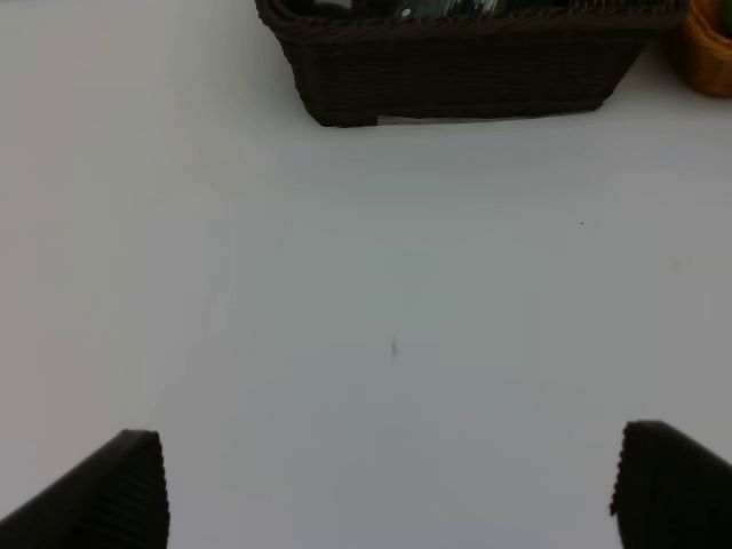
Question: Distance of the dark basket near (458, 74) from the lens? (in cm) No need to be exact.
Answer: 50

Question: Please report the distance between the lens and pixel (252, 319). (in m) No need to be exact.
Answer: 0.44

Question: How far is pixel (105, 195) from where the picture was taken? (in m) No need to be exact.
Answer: 0.49

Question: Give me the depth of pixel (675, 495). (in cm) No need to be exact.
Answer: 10

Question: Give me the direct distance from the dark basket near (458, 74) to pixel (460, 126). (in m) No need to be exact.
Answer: 0.05

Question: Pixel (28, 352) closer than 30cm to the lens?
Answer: no

